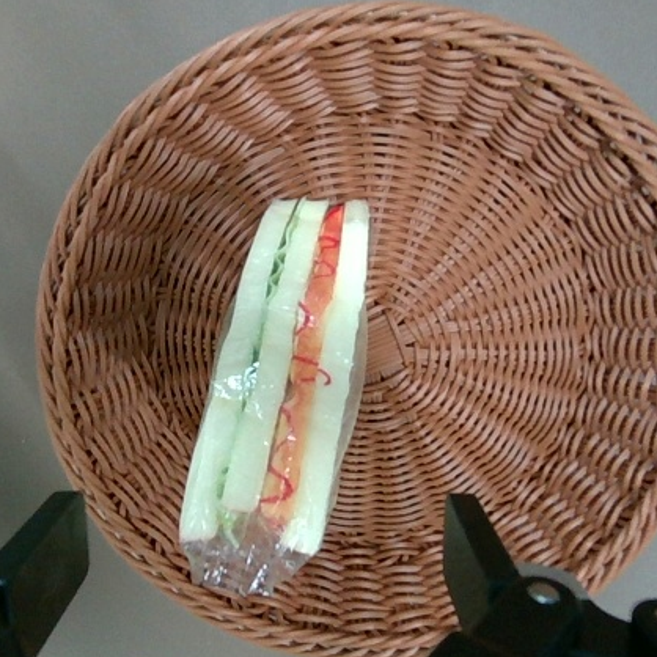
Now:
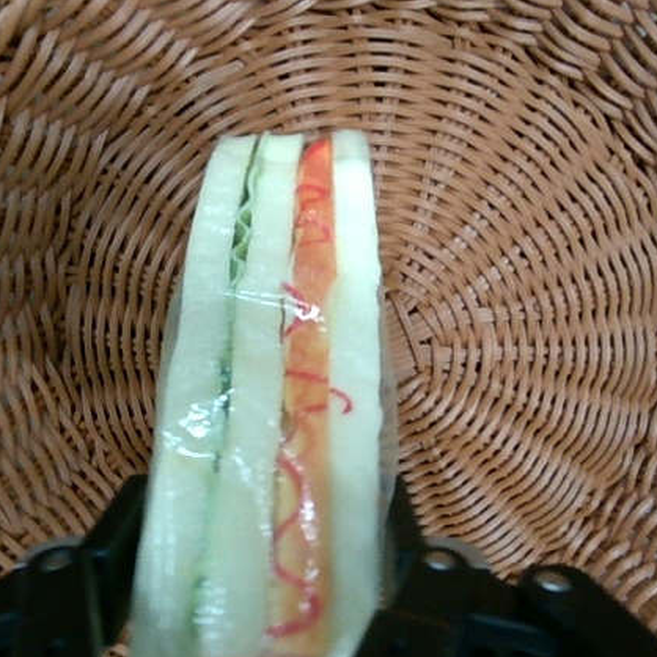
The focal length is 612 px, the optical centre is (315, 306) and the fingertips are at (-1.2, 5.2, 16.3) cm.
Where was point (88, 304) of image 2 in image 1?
[172, 314]
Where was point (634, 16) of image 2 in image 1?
[549, 127]
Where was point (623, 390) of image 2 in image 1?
[555, 382]
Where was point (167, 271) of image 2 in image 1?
[228, 292]
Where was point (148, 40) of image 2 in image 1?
[221, 137]
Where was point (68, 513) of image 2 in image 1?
[155, 461]
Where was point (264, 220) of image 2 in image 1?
[293, 259]
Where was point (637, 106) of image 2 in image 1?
[560, 182]
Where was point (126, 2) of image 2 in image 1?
[210, 117]
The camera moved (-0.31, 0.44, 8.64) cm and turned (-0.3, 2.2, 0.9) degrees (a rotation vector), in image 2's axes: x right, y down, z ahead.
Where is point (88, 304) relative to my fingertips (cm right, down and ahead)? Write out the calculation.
Same point in image 1: (172, 314)
Lens distortion: small
Corrected for the turn = (172, 314) rotated by (0.3, -2.2, -0.9) degrees = (147, 313)
Parallax in x = 147 − 88 = 59 px
Pixels from centre = 147 − 315 = -168 px
Depth = (focal length × move right − pixels from centre × move ahead) / parallax = (612 × (-0.31) − (-168) × 8.64) / 59 = (-189.72 − (-1451.52)) / 59 = 1261.8 / 59 = 21.4 cm
Right of the camera = (x − centre x) × depth / focal length = (88 − 315) × 21.4 / 612 = -7.9 cm
Down from the camera = (y − centre y) × depth / focal length = (304 − 306) × 21.4 / 612 = -0.1 cm
From the fingertips = (right, down, depth) − fingertips = (-7.9, -0.1, 21.4) − (-1.2, 5.2, 16.3) = (-6.7, -5.3, 5.1) cm
Between the fingers? no
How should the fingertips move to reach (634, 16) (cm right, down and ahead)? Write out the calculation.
Same point in image 1: (549, 127)
Lens distortion: small
Corrected for the turn = (549, 127) rotated by (0.3, -2.2, -0.9) degrees = (520, 123)
Parallax in x = 520 − 634 = -114 px
Pixels from centre = 520 − 315 = 205 px
Depth = (focal length × move right − pixels from centre × move ahead) / parallax = (612 × (-0.31) − 205 × 8.64) / (-114) = (-189.72 − 1771.2) / (-114) = -1960.92 / (-114) = 17.2 cm
Right of the camera = (x − centre x) × depth / focal length = (634 − 315) × 17.2 / 612 = 9.0 cm
Down from the camera = (y − centre y) × depth / focal length = (16 − 306) × 17.2 / 612 = -8.2 cm
From the fingertips = (right, down, depth) − fingertips = (9.0, -8.2, 17.2) − (-1.2, 5.2, 16.3) = (10.2, -13.4, 0.9) cm
Between the fingers? no
